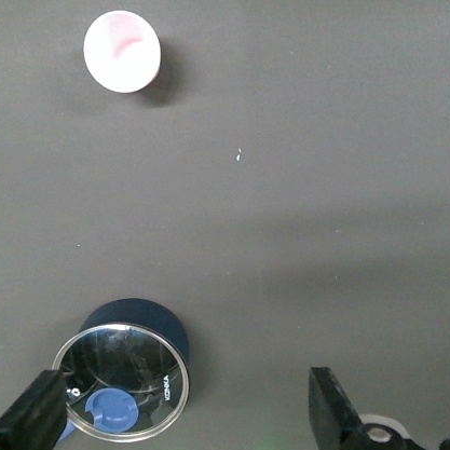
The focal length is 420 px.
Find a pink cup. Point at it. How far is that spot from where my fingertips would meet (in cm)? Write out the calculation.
Where the fingertips would meet: pixel (188, 395), depth ~ 16.4 cm
Pink cup: pixel (122, 53), depth ~ 46.8 cm
Forward = object depth - fingertip depth = 46.8 - 16.4 = 30.4 cm
Right of the fingertips ~ -9.4 cm
Down from the fingertips ~ -26.9 cm
Straight-line distance = sqrt(forward**2 + right**2 + down**2) = sqrt(30.4**2 + (-9.4)**2 + (-26.9)**2) = 41.7 cm
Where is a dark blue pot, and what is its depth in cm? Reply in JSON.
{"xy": [127, 368], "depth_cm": 51.8}
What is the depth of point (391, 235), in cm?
55.6
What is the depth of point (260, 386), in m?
0.62
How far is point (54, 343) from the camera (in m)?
0.60
